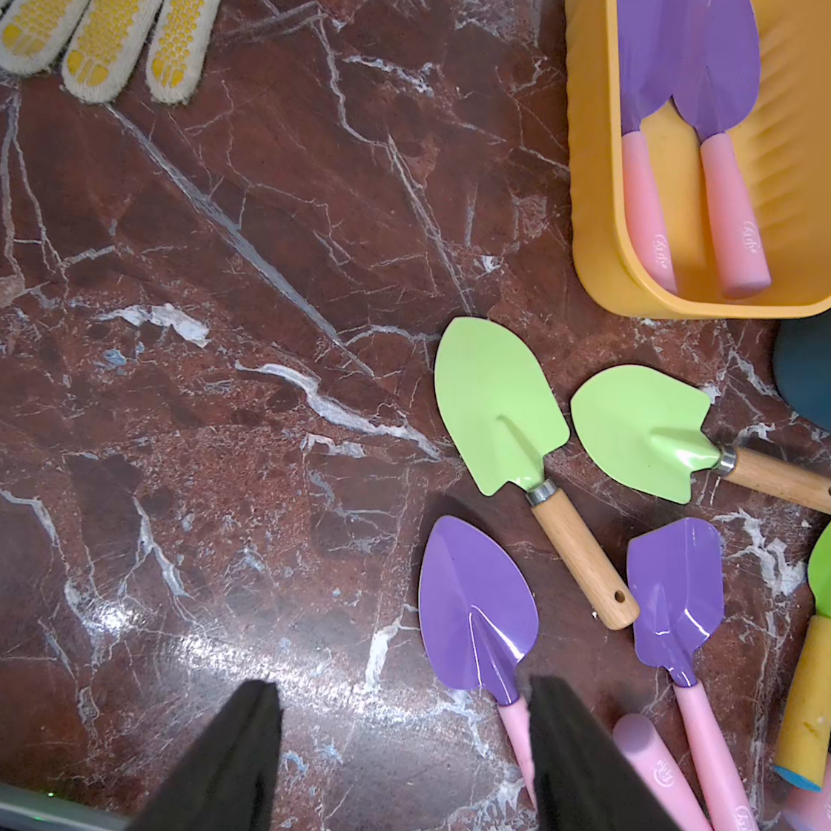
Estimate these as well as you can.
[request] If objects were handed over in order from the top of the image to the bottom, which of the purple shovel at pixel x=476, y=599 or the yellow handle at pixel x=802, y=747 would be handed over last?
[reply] the yellow handle
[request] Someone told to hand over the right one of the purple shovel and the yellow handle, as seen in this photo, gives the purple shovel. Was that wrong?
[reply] yes
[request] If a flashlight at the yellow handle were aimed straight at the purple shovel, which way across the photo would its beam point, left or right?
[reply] left
